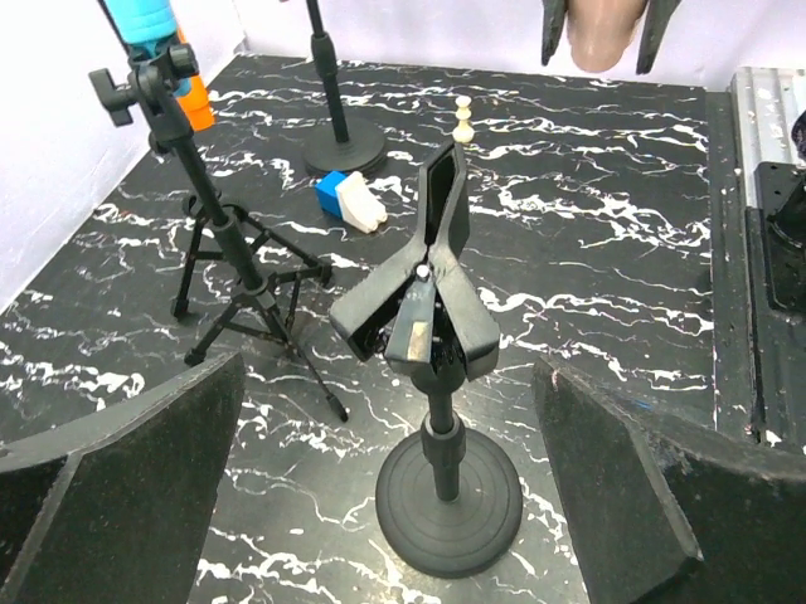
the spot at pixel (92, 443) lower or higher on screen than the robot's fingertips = lower
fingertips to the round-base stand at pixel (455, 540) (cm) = 25.4
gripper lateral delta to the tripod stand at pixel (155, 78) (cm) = 12.1 left
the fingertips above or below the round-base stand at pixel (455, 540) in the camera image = above
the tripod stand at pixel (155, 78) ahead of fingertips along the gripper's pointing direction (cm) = 16.8
